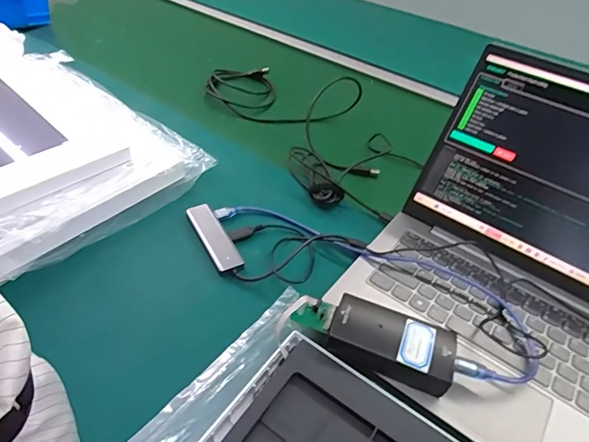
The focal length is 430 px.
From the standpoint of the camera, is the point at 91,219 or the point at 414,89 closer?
the point at 91,219

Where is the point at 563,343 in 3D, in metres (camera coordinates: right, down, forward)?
(0.253, 0.116, 0.428)

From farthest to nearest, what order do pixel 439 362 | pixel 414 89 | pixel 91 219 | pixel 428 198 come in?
1. pixel 414 89
2. pixel 428 198
3. pixel 91 219
4. pixel 439 362

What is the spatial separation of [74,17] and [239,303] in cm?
99.2

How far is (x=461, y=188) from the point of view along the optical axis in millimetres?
511

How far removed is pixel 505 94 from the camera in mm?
481

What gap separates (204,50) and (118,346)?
2.545 feet

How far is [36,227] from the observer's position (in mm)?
415

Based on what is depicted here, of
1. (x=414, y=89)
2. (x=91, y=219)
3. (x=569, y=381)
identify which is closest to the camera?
(x=569, y=381)

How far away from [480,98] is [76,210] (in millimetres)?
454

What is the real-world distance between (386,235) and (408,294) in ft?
0.28

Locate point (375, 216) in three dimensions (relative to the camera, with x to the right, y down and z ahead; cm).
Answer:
(9.8, -0.6, 53.7)

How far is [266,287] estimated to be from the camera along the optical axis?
17.17 inches

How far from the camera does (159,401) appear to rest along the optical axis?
34.5 centimetres

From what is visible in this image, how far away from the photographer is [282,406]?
1.107 ft

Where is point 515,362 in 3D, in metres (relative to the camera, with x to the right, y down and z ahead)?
(0.198, 0.128, 0.405)

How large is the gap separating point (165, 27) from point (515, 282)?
0.90 meters

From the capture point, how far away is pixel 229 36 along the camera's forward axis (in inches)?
38.71

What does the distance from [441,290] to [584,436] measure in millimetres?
158

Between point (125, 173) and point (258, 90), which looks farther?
point (258, 90)

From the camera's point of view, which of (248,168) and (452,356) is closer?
(452,356)

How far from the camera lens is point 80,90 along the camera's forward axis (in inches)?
25.29

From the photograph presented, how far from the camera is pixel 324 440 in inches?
12.67
